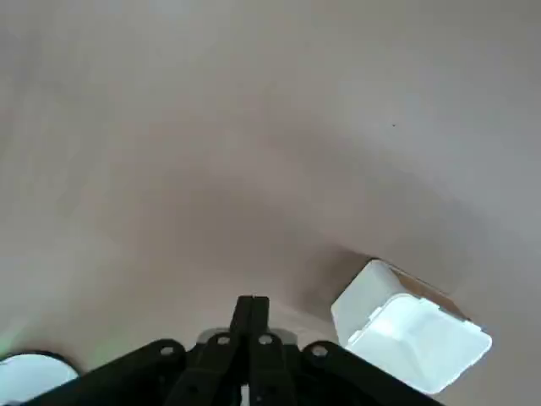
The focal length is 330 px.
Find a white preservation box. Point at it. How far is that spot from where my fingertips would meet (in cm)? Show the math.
Where the fingertips would meet: pixel (254, 314), depth ≈ 15.6 cm
White preservation box: pixel (397, 330), depth ≈ 62.8 cm
Forward = object depth - fingertip depth = 62.8 - 15.6 = 47.2 cm
Right of the fingertips ≈ 25.0 cm
Down from the fingertips ≈ 18.6 cm
Total distance = sqrt(forward^2 + right^2 + down^2) = sqrt(47.2^2 + 25.0^2 + 18.6^2) = 56.6 cm
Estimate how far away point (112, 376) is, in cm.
9.0
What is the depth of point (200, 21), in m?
0.40
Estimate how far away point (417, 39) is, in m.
0.42
